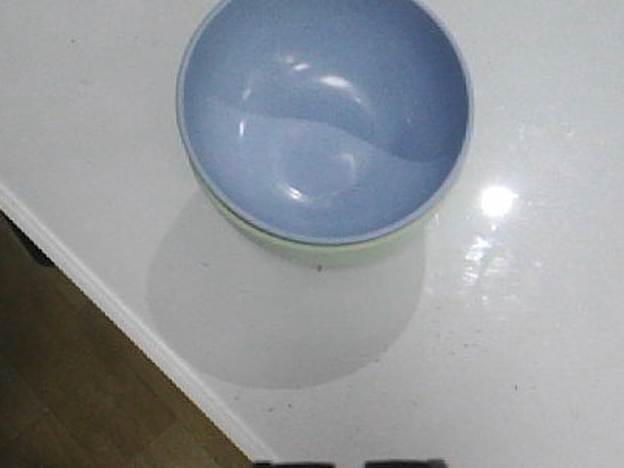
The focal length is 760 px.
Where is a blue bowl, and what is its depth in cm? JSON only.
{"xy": [325, 103], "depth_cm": 40.8}
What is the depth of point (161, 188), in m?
0.417
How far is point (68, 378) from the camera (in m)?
1.127
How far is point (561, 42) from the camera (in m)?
0.456
